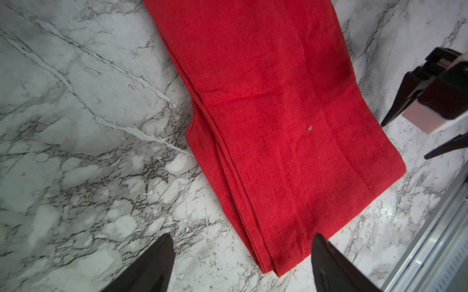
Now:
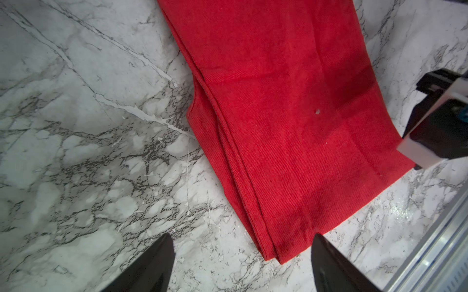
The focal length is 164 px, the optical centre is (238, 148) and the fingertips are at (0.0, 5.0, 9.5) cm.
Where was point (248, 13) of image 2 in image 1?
[243, 38]
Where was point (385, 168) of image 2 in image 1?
[373, 180]
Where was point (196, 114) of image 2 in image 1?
[195, 134]
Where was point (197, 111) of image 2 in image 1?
[195, 131]
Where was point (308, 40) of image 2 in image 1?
[300, 62]
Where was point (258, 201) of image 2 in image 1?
[256, 216]
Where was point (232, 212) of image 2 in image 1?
[230, 227]
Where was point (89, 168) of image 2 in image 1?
[88, 189]
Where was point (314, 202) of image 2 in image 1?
[309, 214]
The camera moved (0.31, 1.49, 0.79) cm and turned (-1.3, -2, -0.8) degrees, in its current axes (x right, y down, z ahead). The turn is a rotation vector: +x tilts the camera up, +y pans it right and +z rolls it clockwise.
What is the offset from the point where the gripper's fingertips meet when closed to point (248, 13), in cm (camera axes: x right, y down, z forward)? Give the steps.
Same point in image 1: (243, 38)
Lens distortion: small
Corrected for the turn = (243, 38) rotated by (1.3, 2, 0.8) degrees = (250, 32)
Disparity in y = 32 - 13 = 19 px
Pixels from centre = 32 - 148 = -116 px
Depth = (focal length * move down - pixels from centre * move ahead) / disparity = (164 * 1.49 - (-116) * 0.79) / 19 = (244.36 - (-91.64)) / 19 = 336 / 19 = 17.7 cm
Right of the camera: about 1.0 cm
Down from the camera: about -13.8 cm
From the fingertips = (right, down, depth) - fingertips = (1.0, -13.8, 17.7) - (0.0, 5.0, 9.5) = (1.0, -18.8, 8.2) cm
If I closed now, would that point be between the fingertips? no
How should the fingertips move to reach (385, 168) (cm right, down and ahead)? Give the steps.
Same point in image 1: (373, 180)
Lens distortion: small, but non-square pixels can throw off triangulation
Depth: about 22.5 cm
Right of the camera: about 20.1 cm
Down from the camera: about 2.6 cm
From the fingertips = (right, down, depth) - fingertips = (20.1, 2.6, 22.5) - (0.0, 5.0, 9.5) = (20.1, -2.4, 13.0) cm
If I closed now, would that point be between the fingertips? no
